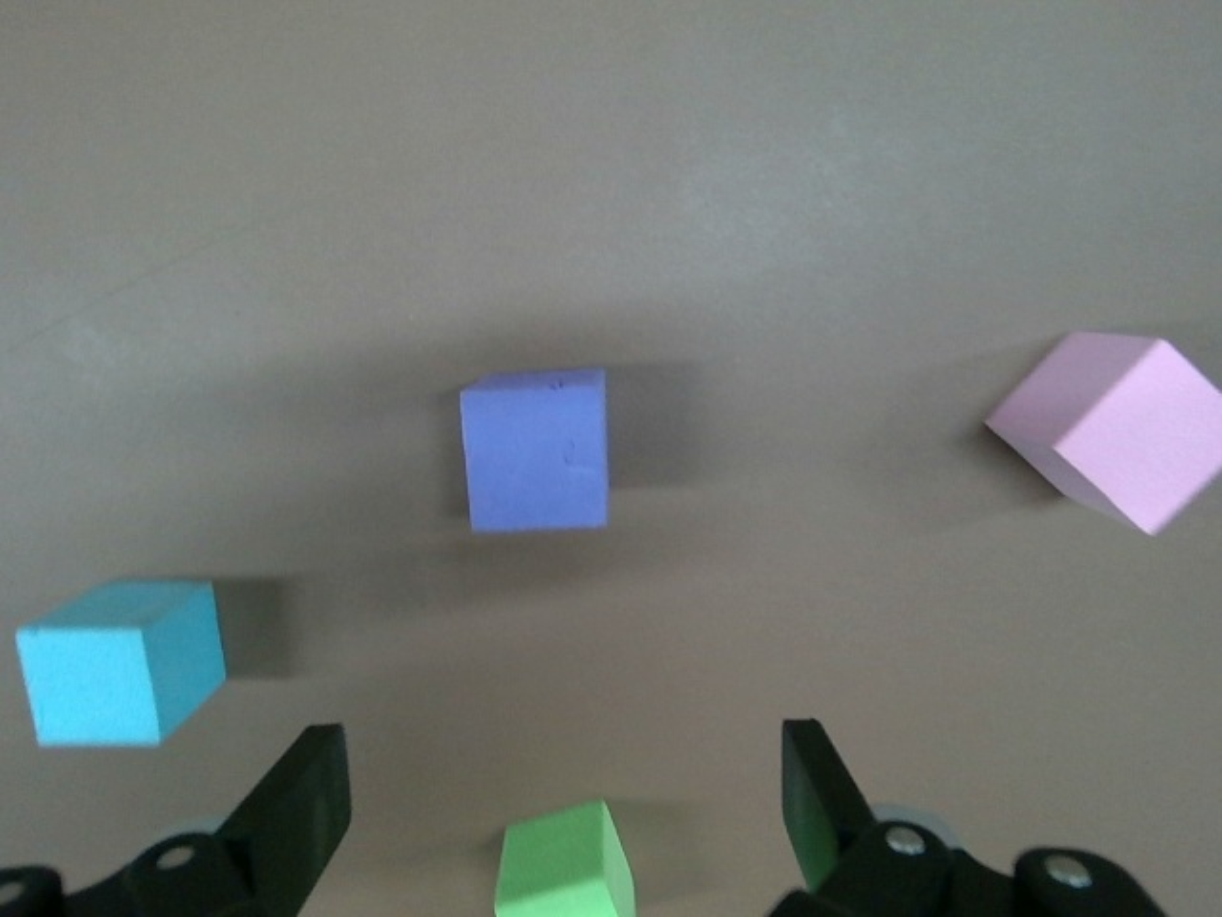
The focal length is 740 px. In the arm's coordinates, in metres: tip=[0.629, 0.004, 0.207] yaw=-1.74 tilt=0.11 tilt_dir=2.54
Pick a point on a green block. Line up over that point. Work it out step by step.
Green block: at (562, 858)
Going straight down, the gripper lands at: (603, 523)
Error right in the picture ≈ -0.026 m
Error up in the picture ≈ -0.195 m
Picture right, in the arm's axes = (cos(yaw), sin(yaw)) = (cos(-1.74), sin(-1.74)) = (-0.168, -0.986)
Picture up, in the arm's axes = (-sin(yaw), cos(yaw)) = (0.986, -0.168)
Move = error right × picture right + error up × picture up = -0.026 × (-0.168, -0.986) + (-0.195) × (0.986, -0.168) = (-0.188, 0.058) m
Goal = tip + move = (0.629, 0.004) + (-0.188, 0.058) = (0.441, 0.062) m
Length of the move = √((-0.188)² + 0.058²) = 0.197 m
Lined up before the move (within 0.02 m)? 0.197 ≥ 0.02, so no
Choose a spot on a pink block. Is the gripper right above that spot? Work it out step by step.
Pink block: at (1117, 419)
Going straight down, the gripper lands at: (603, 523)
Error right in the picture ≈ 0.213 m
Error up in the picture ≈ 0.041 m
Picture right, in the arm's axes = (cos(yaw), sin(yaw)) = (cos(-1.74), sin(-1.74)) = (-0.168, -0.986)
Picture up, in the arm's axes = (-sin(yaw), cos(yaw)) = (0.986, -0.168)
Move = error right × picture right + error up × picture up = 0.213 × (-0.168, -0.986) + 0.041 × (0.986, -0.168) = (0.005, -0.217) m
Goal = tip + move = (0.629, 0.004) + (0.005, -0.217) = (0.634, -0.213) m
Length of the move = √(0.005² + (-0.217)²) = 0.217 m
Lined up (within 0.02 m)? 0.217 ≥ 0.02, so no
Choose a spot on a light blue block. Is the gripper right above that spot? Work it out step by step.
Light blue block: at (121, 663)
Going straight down, the gripper lands at: (603, 523)
Error right in the picture ≈ -0.223 m
Error up in the picture ≈ -0.066 m
Picture right, in the arm's axes = (cos(yaw), sin(yaw)) = (cos(-1.74), sin(-1.74)) = (-0.168, -0.986)
Picture up, in the arm's axes = (-sin(yaw), cos(yaw)) = (0.986, -0.168)
Move = error right × picture right + error up × picture up = -0.223 × (-0.168, -0.986) + (-0.066) × (0.986, -0.168) = (-0.028, 0.231) m
Goal = tip + move = (0.629, 0.004) + (-0.028, 0.231) = (0.601, 0.235) m
Length of the move = √((-0.028)² + 0.231²) = 0.233 m
Lined up (within 0.02 m)? 0.233 ≥ 0.02, so no
